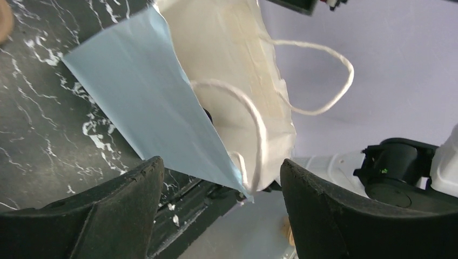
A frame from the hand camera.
Is the light-blue paper bag at (123, 65) sitting left or right of the fingertips? left
Distance from the jaw tips to the light-blue paper bag at (123, 65) along the approach axis (inches)? 5.1
